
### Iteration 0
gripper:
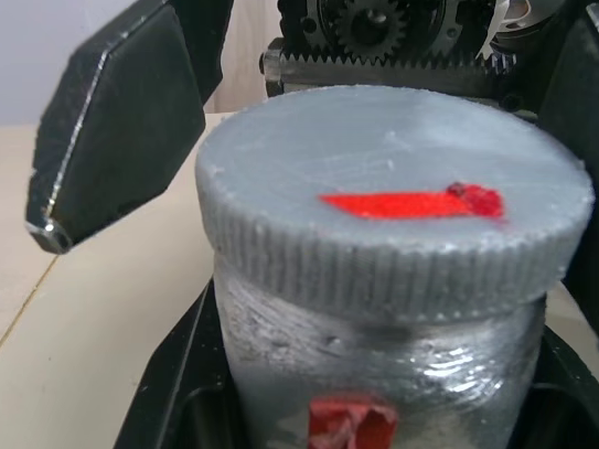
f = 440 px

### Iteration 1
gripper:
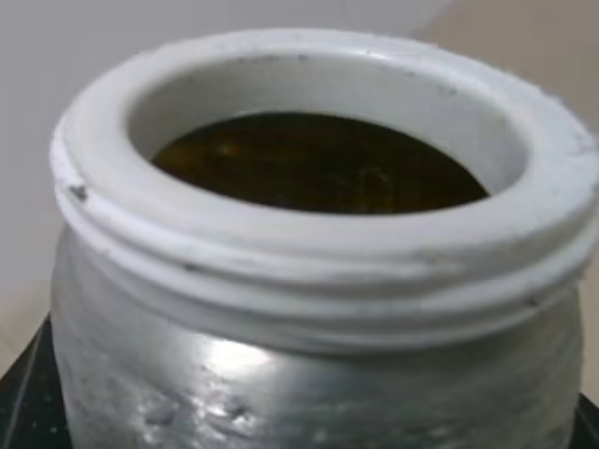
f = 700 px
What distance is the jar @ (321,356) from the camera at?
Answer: 53 millimeters
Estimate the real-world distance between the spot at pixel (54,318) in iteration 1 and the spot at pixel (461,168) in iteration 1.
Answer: 40 millimeters
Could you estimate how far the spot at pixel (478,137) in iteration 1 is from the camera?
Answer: 65 millimeters
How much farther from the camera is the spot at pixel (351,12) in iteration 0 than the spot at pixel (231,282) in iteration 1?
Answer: 41 millimeters
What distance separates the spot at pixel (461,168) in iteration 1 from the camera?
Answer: 67 millimeters
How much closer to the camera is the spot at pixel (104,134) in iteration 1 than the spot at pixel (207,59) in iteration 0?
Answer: 35 millimeters
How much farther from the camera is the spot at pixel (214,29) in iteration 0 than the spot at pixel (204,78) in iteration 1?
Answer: 28 millimeters
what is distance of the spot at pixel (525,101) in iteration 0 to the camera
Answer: 89 millimeters
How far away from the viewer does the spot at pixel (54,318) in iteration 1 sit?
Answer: 61 millimeters
